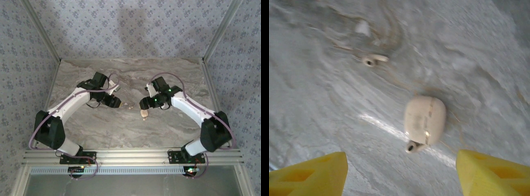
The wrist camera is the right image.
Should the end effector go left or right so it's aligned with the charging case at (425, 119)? right
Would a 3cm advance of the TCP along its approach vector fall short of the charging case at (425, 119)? Yes.
